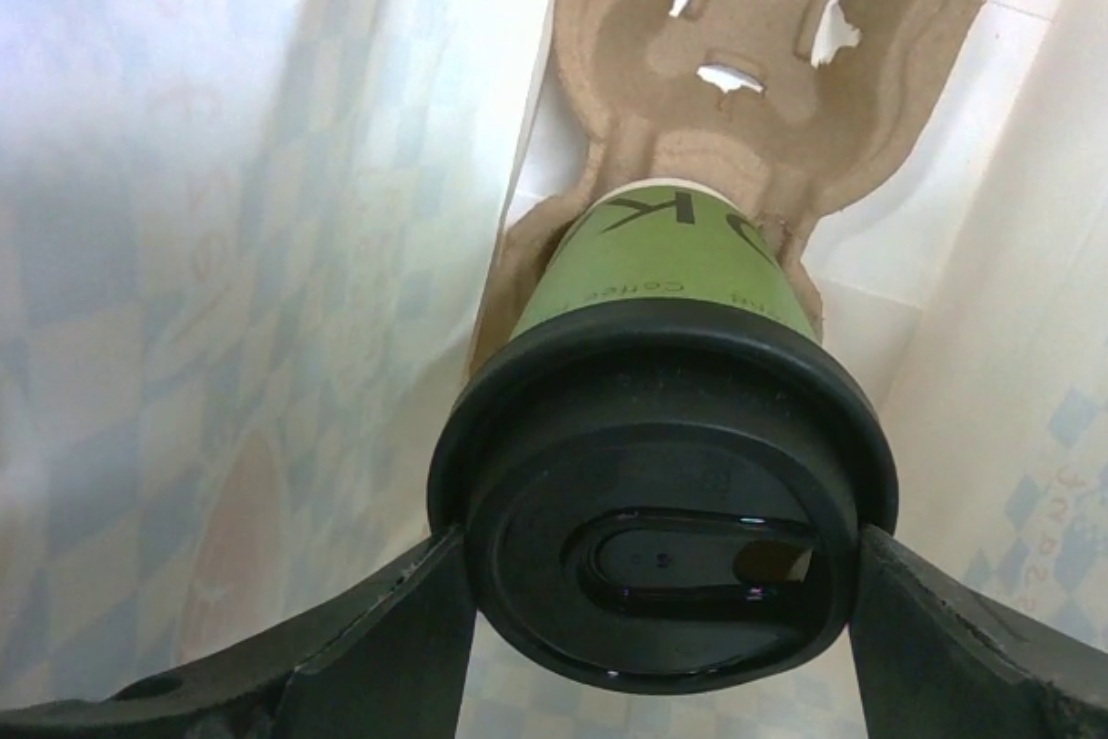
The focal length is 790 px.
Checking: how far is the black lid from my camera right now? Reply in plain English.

Looks like 13.5 centimeters.

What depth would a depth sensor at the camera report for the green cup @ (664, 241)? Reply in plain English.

The depth is 16.7 centimeters.

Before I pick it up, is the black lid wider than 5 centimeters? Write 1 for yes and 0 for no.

1

